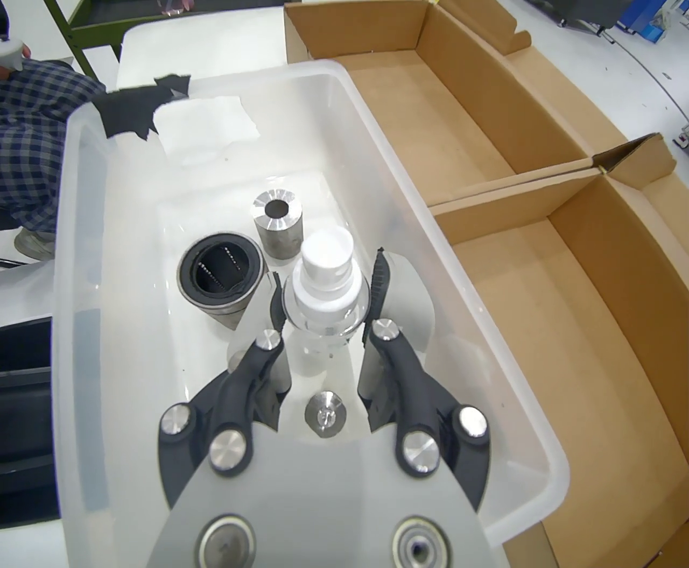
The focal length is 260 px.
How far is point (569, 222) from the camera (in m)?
0.247
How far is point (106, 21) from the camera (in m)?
0.672
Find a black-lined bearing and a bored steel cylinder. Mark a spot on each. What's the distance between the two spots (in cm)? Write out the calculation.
Black-lined bearing: pixel (222, 280), depth ≈ 19.2 cm
Bored steel cylinder: pixel (278, 223), depth ≈ 18.8 cm
Gap across the image ≈ 6.0 cm
Depth gap = 19.2 − 18.8 = 0.4 cm
Distance = √(gap across the image² + depth gap²) = √(6.0² + 0.4²) = 6.0 cm
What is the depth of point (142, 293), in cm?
19.8
